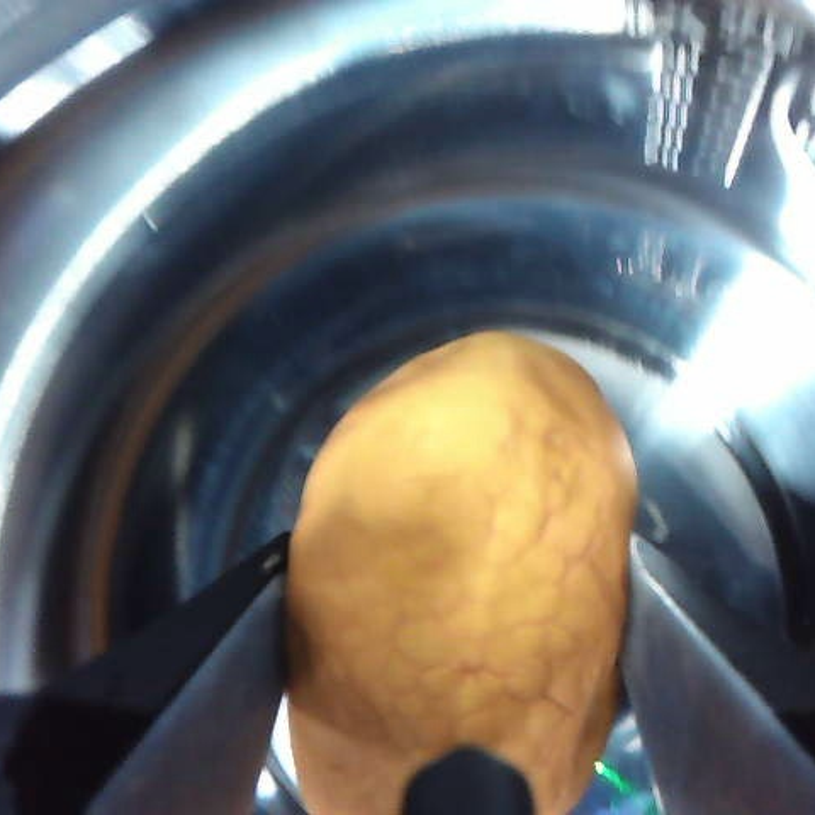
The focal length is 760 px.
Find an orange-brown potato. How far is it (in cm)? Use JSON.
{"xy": [464, 525], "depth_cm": 9.8}
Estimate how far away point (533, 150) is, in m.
0.146
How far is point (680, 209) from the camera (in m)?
0.149
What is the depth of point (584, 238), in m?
0.162
